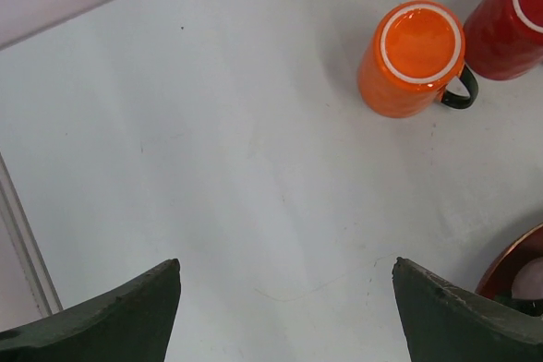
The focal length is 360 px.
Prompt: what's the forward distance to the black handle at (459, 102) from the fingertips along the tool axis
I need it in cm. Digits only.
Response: 24.7

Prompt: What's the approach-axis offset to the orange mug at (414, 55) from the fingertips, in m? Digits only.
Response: 0.230

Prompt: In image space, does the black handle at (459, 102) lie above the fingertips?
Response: yes

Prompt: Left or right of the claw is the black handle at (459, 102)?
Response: right

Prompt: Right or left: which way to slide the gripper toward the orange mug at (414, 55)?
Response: right

